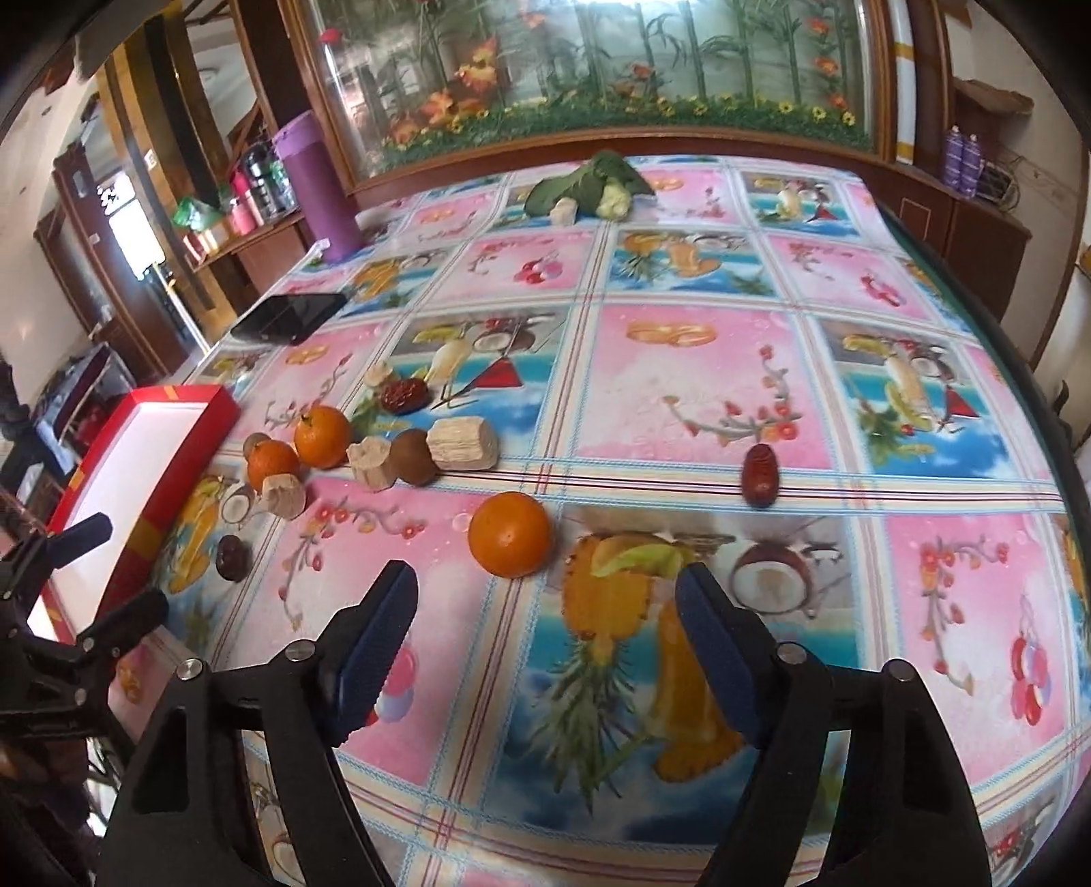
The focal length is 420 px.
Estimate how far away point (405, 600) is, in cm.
10.1
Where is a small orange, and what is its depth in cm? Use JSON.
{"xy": [509, 534], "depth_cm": 14.4}
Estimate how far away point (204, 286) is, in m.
1.539
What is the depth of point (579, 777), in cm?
10.5
